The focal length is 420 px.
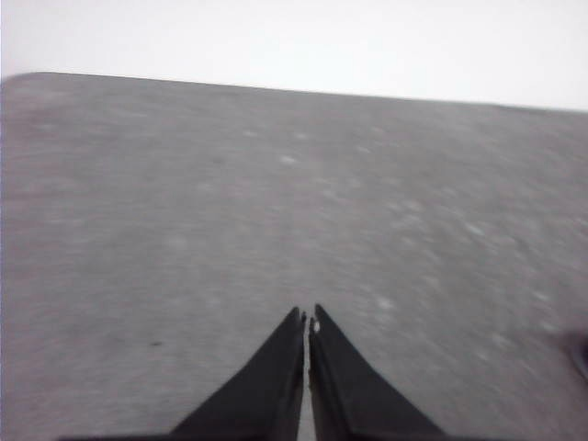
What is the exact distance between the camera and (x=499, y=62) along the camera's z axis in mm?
691

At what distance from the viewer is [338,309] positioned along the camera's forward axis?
0.29 meters

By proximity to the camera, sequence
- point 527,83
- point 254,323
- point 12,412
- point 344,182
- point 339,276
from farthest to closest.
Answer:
point 527,83 > point 344,182 > point 339,276 > point 254,323 > point 12,412

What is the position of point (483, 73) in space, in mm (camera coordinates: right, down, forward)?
(296, -244, 699)

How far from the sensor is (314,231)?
0.37 meters

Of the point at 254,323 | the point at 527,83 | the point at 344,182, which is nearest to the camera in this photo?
the point at 254,323

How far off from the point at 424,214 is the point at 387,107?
324 mm

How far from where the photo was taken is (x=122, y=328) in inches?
10.25

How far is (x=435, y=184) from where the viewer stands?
0.46m

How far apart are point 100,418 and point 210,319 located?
8.2cm

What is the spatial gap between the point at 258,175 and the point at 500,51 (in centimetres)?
49.1

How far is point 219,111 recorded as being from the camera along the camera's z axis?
592 millimetres

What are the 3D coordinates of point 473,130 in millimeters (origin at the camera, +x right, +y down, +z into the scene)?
(248, -133, 621)

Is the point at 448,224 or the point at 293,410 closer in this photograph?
the point at 293,410

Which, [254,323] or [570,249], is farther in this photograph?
[570,249]

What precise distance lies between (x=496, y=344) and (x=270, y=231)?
0.19 meters

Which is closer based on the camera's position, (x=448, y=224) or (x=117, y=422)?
(x=117, y=422)

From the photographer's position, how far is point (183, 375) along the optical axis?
0.24 metres

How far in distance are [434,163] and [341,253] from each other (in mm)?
231

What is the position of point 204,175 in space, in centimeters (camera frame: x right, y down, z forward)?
(-10.5, -4.5, 43.2)

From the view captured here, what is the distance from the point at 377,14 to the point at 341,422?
26.53 inches

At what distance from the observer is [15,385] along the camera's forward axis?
0.22 metres

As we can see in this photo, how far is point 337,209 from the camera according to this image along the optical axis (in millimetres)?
403
